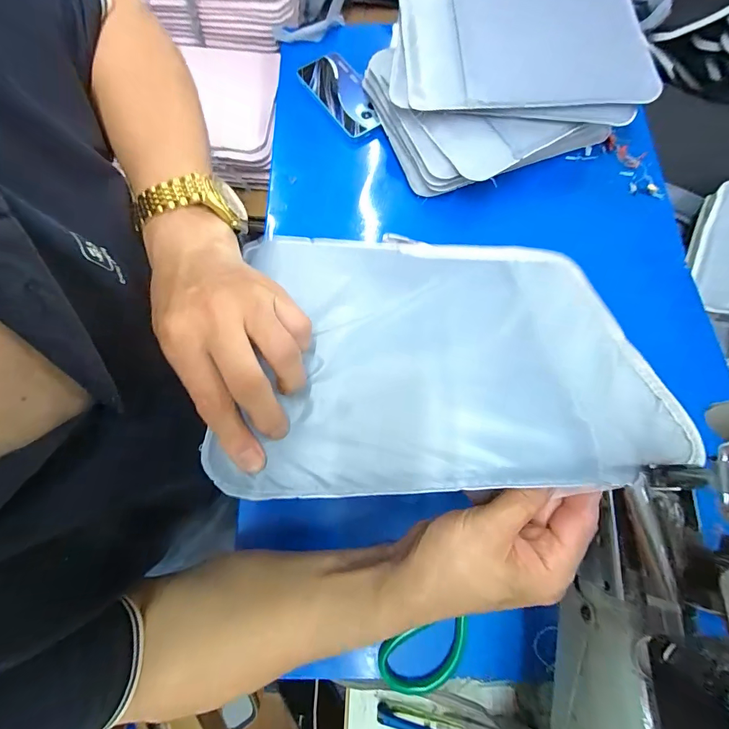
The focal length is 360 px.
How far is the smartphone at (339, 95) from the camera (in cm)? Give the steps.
Opposite edges: (314, 60), (374, 130)
True span across the view ≈ 14.0 cm
Span in pixels = √((374 - 314)² + (130 - 60)²) = 92 px
Depth = focal length × true span / span in pixels = 360 × 14.0 / 92 = 54.8 cm
